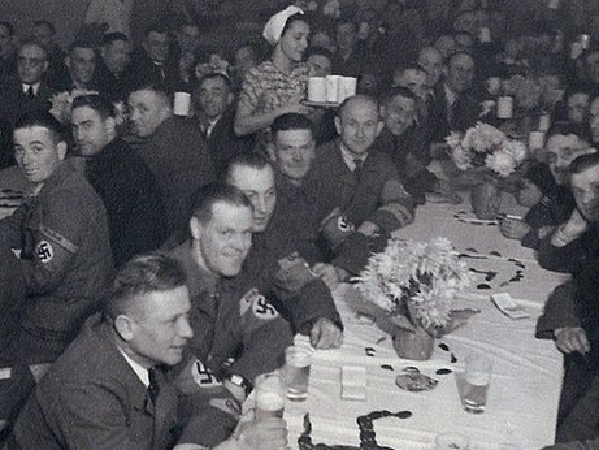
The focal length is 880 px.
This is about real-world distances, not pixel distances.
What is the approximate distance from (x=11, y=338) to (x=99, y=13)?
721cm

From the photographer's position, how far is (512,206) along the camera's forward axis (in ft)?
19.8

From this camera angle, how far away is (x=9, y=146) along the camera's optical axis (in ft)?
22.6

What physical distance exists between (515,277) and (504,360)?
3.86 feet

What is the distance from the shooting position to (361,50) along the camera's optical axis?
1029 cm

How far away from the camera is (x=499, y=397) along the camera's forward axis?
3.10m

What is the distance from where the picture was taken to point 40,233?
413 cm

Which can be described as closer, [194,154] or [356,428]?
[356,428]

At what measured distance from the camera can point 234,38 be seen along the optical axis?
41.4 feet

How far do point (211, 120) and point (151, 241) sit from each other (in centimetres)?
211

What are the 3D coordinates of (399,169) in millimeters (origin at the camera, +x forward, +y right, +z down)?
(6236, 714, -394)

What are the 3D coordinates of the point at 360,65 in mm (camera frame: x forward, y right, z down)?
(10038, 701, -1827)

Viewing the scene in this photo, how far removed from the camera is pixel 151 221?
196 inches

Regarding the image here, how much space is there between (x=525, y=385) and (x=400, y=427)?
61 centimetres

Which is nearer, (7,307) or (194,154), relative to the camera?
(7,307)

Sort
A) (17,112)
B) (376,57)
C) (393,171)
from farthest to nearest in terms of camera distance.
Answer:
(376,57) → (17,112) → (393,171)

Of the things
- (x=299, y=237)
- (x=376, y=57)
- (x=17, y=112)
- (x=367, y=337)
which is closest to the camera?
(x=367, y=337)

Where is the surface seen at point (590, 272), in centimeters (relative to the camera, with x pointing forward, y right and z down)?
(418, 140, 23)

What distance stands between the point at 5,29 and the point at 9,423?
258 inches

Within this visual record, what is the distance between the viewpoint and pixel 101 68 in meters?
8.67

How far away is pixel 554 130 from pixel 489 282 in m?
1.76

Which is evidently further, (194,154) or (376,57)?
(376,57)

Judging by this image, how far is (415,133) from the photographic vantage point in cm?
678
